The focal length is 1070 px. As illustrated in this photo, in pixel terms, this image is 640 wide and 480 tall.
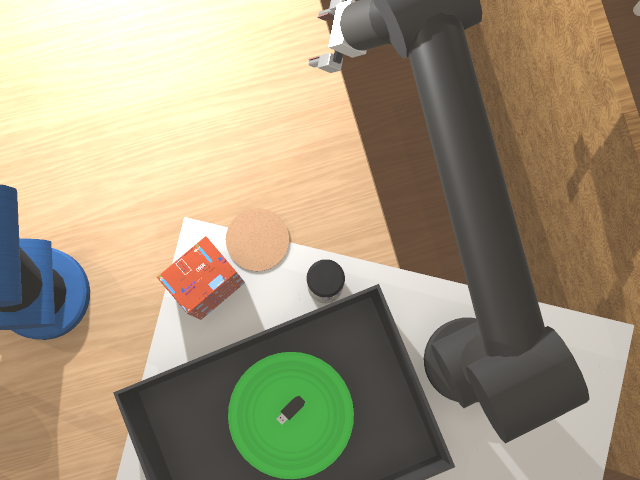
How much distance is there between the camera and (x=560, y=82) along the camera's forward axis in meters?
1.74

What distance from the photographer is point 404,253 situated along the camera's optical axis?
2482 mm

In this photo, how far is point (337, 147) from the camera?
163.1cm

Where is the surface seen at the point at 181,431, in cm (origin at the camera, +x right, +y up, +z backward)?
(-20.3, -28.1, -157.4)

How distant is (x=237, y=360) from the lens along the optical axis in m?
1.59

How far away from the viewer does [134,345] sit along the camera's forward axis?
5.230 feet

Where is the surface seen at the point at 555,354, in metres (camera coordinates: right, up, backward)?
(0.255, -0.124, -1.160)

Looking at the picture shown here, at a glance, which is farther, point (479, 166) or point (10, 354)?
point (10, 354)

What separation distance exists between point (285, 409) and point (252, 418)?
0.05m

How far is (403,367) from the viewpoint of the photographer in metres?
1.53

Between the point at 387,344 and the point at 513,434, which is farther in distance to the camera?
the point at 387,344

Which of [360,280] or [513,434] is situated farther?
[360,280]

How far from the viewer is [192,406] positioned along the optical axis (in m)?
1.58

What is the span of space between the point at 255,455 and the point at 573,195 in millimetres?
718

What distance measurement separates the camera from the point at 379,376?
1.58 metres

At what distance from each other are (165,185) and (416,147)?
1010 mm

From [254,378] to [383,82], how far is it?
1.15m
